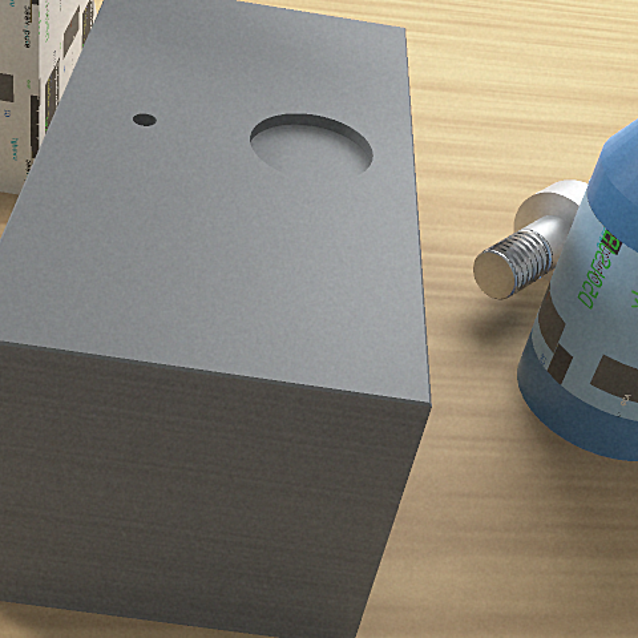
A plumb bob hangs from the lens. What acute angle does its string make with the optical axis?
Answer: 50 deg.
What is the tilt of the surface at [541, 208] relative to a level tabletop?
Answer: 90 deg.
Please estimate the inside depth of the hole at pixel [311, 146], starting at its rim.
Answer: 0.003m.
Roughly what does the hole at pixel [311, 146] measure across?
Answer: 0.028m.
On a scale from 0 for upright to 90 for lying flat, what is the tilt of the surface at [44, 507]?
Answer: 0 deg.
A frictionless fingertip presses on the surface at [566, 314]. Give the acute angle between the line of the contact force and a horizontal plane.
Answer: 0 deg.
